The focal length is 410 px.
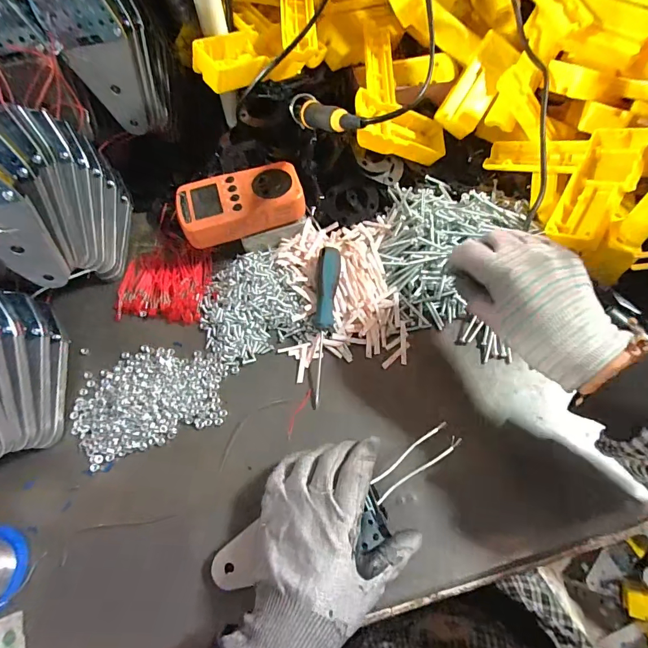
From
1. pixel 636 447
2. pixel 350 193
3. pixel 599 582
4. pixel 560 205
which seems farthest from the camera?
pixel 599 582

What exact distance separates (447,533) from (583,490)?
0.126 m

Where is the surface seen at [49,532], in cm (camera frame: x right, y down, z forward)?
(-23.1, 17.5, 34.1)

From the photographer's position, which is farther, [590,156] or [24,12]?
[590,156]

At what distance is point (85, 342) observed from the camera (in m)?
0.418

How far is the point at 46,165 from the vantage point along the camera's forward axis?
32.6 centimetres

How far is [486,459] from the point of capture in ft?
1.177

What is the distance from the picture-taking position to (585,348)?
272mm

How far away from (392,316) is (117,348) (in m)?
0.285

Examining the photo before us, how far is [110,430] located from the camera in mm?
368

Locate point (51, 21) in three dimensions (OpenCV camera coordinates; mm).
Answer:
(-243, -270, 362)

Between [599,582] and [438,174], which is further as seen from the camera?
[599,582]

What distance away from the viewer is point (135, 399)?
376mm

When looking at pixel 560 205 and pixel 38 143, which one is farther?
pixel 560 205

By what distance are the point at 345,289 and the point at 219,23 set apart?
0.295 m

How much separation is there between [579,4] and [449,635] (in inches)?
25.08

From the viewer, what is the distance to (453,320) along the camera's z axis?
41.5 cm

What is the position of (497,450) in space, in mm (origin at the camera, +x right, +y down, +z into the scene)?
(155, 113, 362)

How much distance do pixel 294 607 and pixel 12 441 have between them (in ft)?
0.846

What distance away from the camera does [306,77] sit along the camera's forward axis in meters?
0.455

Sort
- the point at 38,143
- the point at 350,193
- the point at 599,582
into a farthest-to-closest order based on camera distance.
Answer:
the point at 599,582 > the point at 350,193 > the point at 38,143

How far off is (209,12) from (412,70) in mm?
223

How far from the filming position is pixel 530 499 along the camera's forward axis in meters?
0.348
